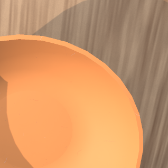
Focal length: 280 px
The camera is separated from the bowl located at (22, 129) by 9.5 in.
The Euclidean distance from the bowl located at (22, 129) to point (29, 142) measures 0.6 in.
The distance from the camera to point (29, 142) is 9.7 in.
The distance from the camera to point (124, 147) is 9.0 in.
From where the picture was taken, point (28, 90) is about 9.1 in away.
